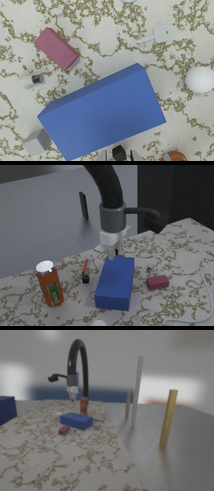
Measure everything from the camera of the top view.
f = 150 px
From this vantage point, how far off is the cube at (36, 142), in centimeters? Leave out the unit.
25.6
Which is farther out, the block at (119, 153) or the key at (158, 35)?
block
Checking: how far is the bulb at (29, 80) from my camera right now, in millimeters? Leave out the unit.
238
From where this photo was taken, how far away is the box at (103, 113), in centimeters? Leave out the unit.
21.8
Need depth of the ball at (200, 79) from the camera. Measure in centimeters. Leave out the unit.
21.8
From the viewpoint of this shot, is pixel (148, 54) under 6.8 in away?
No
